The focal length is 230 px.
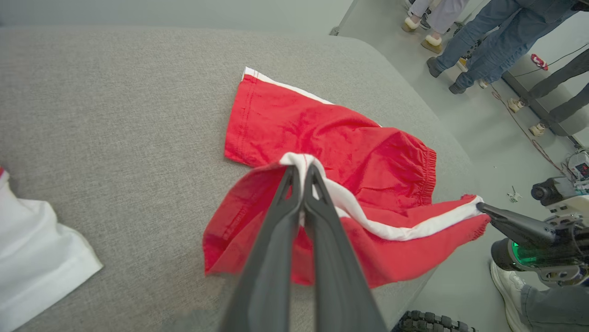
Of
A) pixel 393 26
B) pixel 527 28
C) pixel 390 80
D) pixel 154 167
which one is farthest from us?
pixel 393 26

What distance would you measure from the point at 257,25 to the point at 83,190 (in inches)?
25.84

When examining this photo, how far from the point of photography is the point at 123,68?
225 millimetres

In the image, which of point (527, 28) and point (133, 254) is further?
point (527, 28)

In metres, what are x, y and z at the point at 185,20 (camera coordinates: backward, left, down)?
(-0.548, 0.269, -0.347)

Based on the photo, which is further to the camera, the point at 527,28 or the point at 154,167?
the point at 527,28

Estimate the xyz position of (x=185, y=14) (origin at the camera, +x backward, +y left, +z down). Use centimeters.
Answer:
(-53.7, 26.4, -35.5)

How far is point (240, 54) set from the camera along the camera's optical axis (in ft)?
1.028

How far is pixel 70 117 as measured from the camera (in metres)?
0.178

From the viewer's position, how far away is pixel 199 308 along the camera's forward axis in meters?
0.158

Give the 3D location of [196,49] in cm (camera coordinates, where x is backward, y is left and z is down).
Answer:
(-28.5, 12.4, -14.1)

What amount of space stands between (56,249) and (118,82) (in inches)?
6.21

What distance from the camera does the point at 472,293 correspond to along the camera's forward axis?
67.8 centimetres

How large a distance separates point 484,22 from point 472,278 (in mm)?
1307

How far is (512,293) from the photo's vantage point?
686 mm

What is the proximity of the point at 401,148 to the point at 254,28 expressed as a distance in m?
0.590

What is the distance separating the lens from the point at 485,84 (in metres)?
1.733

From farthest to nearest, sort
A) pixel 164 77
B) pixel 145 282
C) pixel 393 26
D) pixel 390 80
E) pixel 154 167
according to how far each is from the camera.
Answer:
pixel 393 26 → pixel 390 80 → pixel 164 77 → pixel 154 167 → pixel 145 282

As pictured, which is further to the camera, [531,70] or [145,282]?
[531,70]

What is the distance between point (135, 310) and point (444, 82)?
1.871m

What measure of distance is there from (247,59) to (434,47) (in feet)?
6.157

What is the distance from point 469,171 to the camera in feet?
1.444

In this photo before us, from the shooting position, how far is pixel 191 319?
6.03 inches
